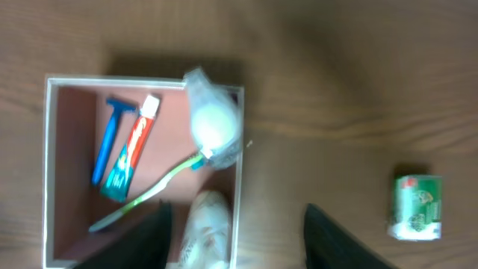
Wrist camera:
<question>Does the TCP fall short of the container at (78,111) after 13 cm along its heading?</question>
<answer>Yes.</answer>
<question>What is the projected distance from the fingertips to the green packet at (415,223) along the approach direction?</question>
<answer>About 17.8 cm along the axis.</answer>
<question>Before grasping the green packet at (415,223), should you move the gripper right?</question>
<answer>Yes.</answer>
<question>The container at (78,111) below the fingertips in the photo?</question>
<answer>No.</answer>
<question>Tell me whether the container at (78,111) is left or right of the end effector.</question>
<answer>Confirmed: left.</answer>
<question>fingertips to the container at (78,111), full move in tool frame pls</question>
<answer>Move the gripper 18.4 cm to the left, 2.2 cm down and 19.1 cm forward.</answer>
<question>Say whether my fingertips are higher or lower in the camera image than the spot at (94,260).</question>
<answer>The fingertips are higher in the camera image.</answer>
